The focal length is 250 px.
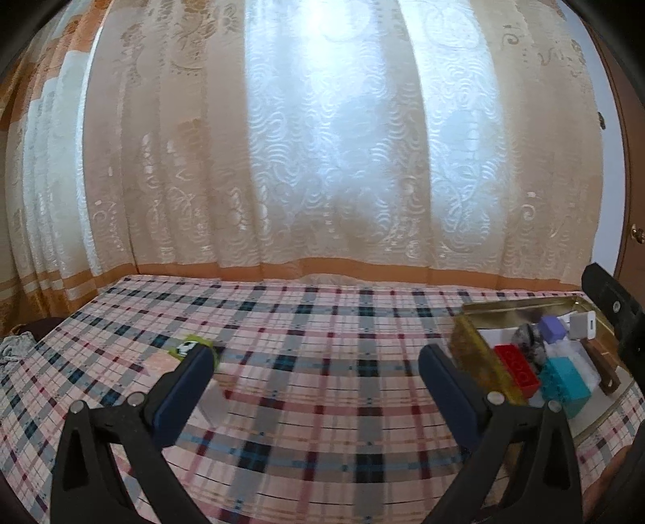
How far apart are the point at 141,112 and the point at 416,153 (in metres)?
0.486

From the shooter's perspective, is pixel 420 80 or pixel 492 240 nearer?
pixel 420 80

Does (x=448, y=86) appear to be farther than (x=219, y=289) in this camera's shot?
No

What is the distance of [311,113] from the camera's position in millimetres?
326

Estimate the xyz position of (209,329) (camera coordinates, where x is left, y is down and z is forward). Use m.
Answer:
(0.137, 0.069, 0.291)

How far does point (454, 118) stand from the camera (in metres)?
0.267

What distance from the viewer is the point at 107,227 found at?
0.391 metres

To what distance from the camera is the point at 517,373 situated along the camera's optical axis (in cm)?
15.7

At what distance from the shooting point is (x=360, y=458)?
141 mm

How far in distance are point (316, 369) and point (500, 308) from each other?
237mm

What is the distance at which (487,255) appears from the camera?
0.348 metres

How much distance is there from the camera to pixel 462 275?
37.6 cm

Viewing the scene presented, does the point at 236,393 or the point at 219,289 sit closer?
the point at 236,393

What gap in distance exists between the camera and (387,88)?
259mm

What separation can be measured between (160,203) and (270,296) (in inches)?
10.89

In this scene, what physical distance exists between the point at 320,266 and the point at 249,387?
0.251 meters

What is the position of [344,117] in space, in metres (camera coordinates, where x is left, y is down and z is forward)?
(-0.044, -0.241, 0.318)

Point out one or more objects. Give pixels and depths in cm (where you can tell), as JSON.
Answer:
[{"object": "white block", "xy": [583, 327]}, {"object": "shallow gold metal tin", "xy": [472, 349], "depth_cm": 19.5}, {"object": "little purple cube", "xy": [553, 329]}]
